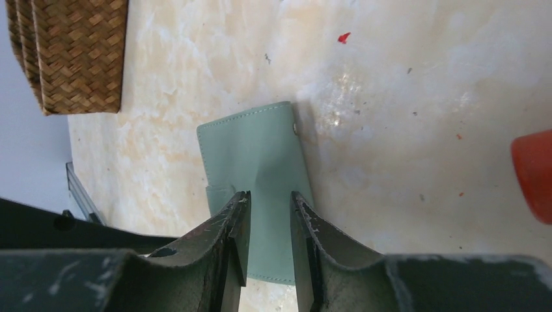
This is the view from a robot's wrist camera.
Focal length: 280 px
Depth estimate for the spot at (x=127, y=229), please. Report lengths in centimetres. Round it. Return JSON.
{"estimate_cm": 43}
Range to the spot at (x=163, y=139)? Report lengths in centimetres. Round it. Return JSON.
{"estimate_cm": 29}
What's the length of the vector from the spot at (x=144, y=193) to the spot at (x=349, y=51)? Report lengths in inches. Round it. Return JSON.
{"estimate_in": 12}
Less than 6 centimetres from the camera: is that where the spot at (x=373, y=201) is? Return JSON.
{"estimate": false}
